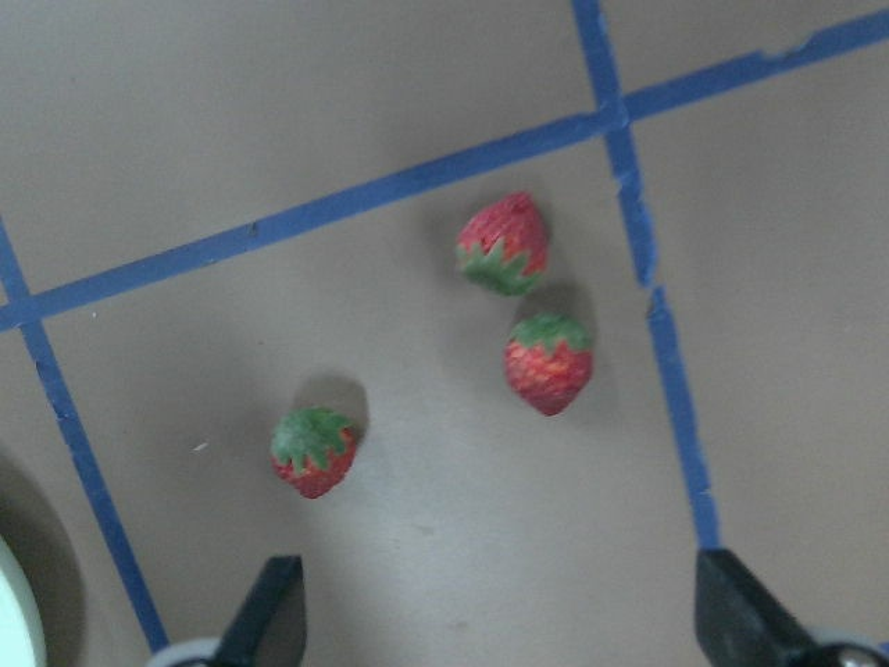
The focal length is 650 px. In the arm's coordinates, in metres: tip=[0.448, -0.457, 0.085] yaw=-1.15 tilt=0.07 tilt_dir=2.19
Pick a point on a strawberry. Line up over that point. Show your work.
Strawberry: pixel (547, 355)
Going straight down, the gripper lands at: (497, 454)
Offset right in the image ≈ 0.018 m
Offset up in the image ≈ 0.045 m
Image right, in the arm's axes = (cos(yaw), sin(yaw)) = (cos(-1.15), sin(-1.15)) = (0.408, -0.913)
Image up, in the arm's axes = (-sin(yaw), cos(yaw)) = (0.913, 0.408)
Move = offset right * image right + offset up * image up = 0.018 * (0.408, -0.913) + 0.045 * (0.913, 0.408) = (0.048, 0.002) m
Target = tip + move = (0.448, -0.457) + (0.048, 0.002) = (0.496, -0.455) m
Length of the move = sqrt(0.048^2 + 0.002^2) = 0.048 m
Lined up before moving (within 0.02 m)? 0.048 >= 0.02, so no
